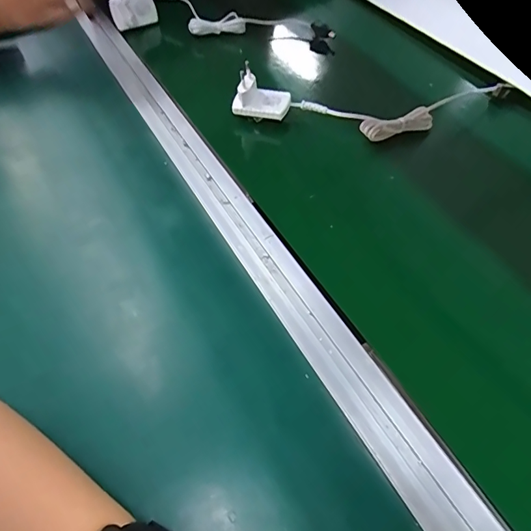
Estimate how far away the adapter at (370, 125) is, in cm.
46.1
